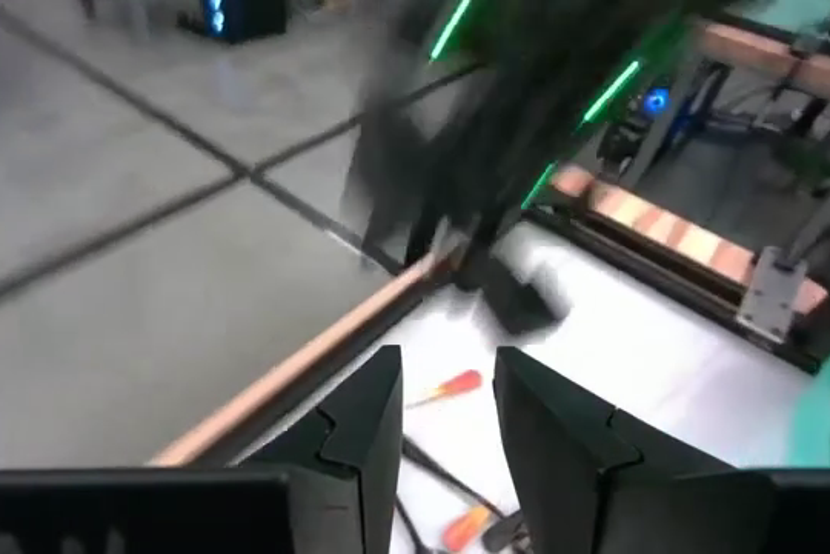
[request] Figure out the distance from the fingertips to the orange-handled spoon at <443, 390>. Answer in millimeters.
[reply] about 369 millimeters
